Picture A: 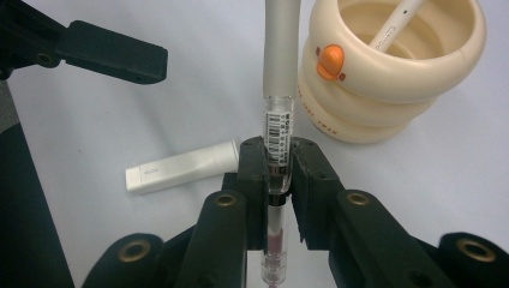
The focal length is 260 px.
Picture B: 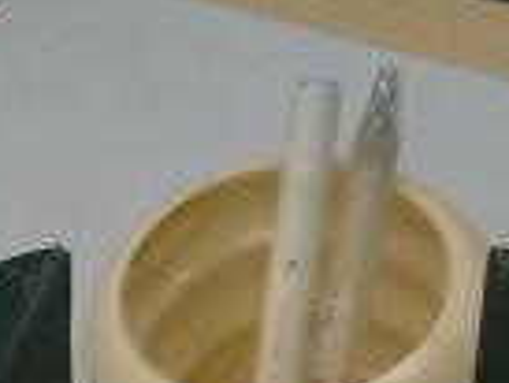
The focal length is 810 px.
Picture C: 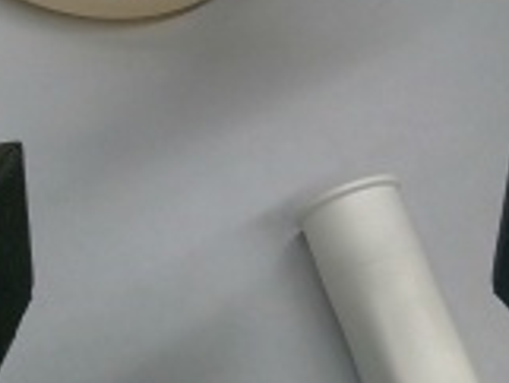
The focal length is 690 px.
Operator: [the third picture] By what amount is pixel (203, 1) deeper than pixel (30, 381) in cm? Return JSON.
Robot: {"estimate_cm": 6}
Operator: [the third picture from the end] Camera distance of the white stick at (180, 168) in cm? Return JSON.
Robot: {"estimate_cm": 20}
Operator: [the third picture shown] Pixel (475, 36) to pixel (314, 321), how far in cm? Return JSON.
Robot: {"estimate_cm": 11}
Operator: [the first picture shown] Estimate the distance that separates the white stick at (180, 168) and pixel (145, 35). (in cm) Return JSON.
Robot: {"estimate_cm": 16}
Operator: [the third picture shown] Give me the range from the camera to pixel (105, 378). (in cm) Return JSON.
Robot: {"estimate_cm": 15}
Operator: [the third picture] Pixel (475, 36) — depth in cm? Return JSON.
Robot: {"estimate_cm": 22}
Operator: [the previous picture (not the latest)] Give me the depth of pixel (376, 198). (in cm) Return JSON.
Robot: {"estimate_cm": 20}
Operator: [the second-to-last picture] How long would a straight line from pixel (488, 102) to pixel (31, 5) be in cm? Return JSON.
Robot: {"estimate_cm": 31}
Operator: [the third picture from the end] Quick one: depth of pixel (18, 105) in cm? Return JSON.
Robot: {"estimate_cm": 25}
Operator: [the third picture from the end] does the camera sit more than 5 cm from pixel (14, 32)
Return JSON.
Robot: {"estimate": true}
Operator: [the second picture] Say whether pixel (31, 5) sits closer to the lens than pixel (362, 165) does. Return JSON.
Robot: {"estimate": false}
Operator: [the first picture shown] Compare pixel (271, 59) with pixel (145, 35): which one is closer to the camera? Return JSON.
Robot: {"estimate": "pixel (271, 59)"}
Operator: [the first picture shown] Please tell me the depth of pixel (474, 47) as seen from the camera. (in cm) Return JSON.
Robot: {"estimate_cm": 14}
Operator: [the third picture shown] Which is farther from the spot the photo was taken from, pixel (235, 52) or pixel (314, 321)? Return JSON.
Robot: {"estimate": "pixel (235, 52)"}
